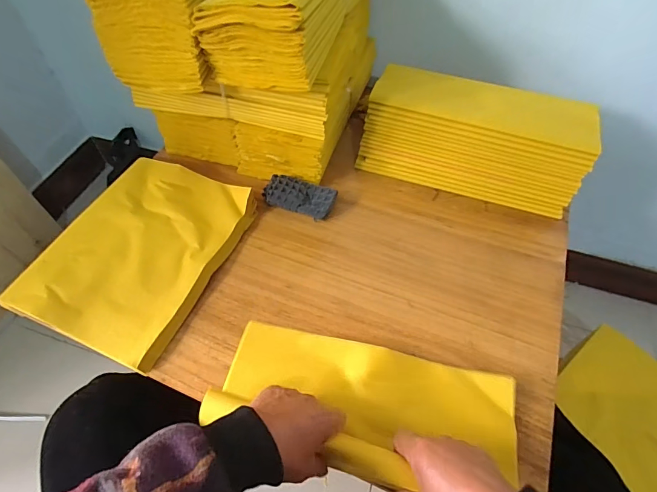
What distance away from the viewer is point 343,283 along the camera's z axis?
51.7 cm

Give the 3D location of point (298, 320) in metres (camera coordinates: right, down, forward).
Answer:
(-0.039, 0.096, 0.481)

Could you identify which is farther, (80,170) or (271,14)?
(80,170)

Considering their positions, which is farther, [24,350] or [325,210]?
[24,350]

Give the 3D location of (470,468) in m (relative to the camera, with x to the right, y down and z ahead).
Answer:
(0.115, 0.181, 0.309)

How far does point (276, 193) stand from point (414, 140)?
227 millimetres

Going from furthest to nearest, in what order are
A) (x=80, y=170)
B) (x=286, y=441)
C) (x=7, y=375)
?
(x=80, y=170), (x=7, y=375), (x=286, y=441)

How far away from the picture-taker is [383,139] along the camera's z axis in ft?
1.998

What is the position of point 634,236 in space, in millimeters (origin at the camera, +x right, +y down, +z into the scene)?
(726, -20, 948)

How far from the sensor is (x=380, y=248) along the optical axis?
1.823ft

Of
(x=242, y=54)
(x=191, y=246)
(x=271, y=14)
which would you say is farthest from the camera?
(x=191, y=246)

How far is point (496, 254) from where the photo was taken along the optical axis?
1.825 feet

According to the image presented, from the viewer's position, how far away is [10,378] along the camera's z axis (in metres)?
0.822

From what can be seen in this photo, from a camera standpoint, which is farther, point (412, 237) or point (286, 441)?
point (412, 237)

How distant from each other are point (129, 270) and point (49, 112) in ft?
2.954

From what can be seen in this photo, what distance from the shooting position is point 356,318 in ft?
1.600

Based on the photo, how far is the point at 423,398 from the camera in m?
0.414

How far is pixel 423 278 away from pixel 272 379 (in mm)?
244

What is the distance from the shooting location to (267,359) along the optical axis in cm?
44.0

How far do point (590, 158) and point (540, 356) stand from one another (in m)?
0.276

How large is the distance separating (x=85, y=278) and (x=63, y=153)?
885mm

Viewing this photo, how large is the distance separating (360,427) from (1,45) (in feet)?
4.003

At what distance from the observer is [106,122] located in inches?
47.85
